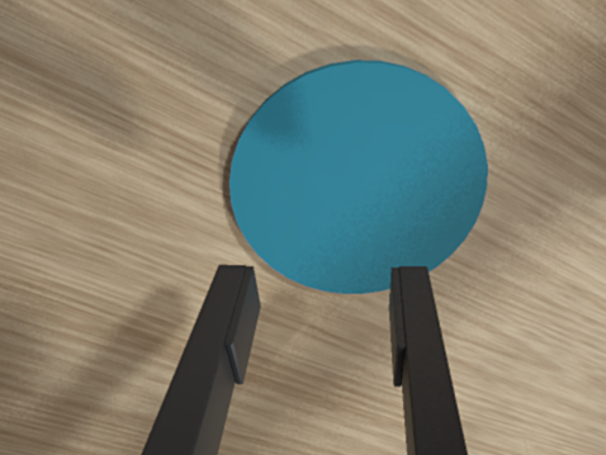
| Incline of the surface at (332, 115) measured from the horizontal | 0 degrees |
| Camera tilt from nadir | 32 degrees |
